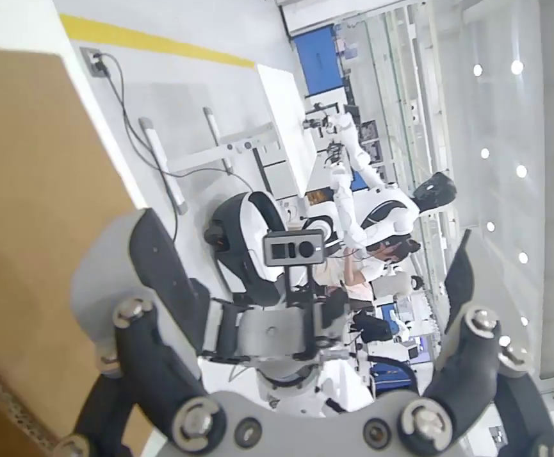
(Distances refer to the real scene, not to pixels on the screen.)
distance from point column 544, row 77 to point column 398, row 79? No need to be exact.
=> 2.7 meters.
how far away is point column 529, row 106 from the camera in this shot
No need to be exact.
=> 4.9 meters.
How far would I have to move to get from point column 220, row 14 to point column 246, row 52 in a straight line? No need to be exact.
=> 0.6 meters.
